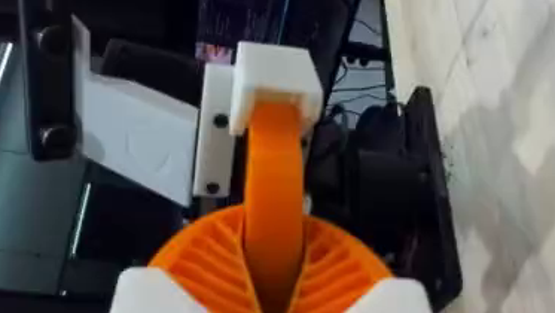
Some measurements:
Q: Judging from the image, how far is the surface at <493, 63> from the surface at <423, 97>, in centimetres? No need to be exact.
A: Close to 10 cm.
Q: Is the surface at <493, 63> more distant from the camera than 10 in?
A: Yes.
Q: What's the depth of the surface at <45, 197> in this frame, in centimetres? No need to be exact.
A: Somewhere near 292 cm.
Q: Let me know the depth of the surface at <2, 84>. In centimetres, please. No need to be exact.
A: I'd say 311 cm.
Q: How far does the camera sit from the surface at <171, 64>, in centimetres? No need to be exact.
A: The depth is 36 cm.
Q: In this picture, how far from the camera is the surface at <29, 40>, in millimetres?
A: About 314 mm from the camera.
